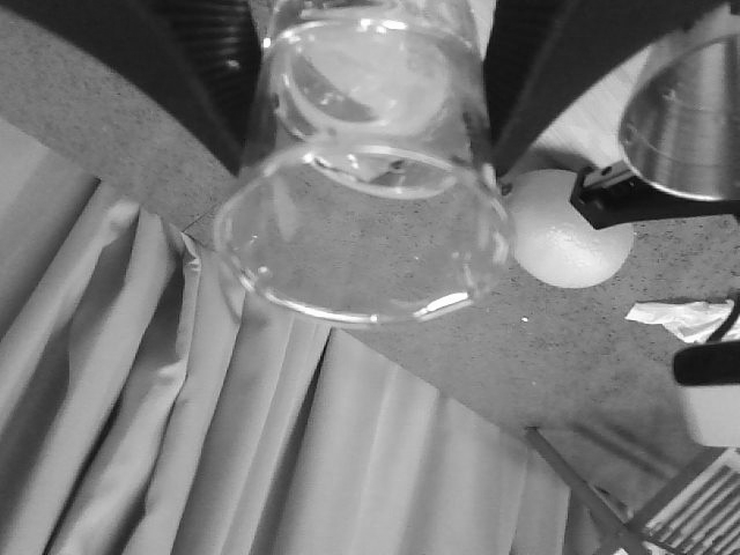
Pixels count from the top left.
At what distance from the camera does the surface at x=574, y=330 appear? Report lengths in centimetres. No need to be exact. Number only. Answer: 54
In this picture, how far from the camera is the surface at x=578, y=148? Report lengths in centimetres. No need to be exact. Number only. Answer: 33
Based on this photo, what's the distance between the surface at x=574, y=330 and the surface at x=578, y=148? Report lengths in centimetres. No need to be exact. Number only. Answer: 25
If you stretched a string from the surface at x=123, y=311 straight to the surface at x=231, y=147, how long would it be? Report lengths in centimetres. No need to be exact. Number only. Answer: 45
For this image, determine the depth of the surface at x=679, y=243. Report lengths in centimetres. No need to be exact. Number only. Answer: 40
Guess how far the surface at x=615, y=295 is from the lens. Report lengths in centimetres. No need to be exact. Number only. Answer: 47
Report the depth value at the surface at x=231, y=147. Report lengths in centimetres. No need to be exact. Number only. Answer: 10
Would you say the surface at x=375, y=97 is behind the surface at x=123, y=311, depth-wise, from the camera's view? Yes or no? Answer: no
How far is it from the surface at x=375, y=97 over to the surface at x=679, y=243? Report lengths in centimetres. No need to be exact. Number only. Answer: 38
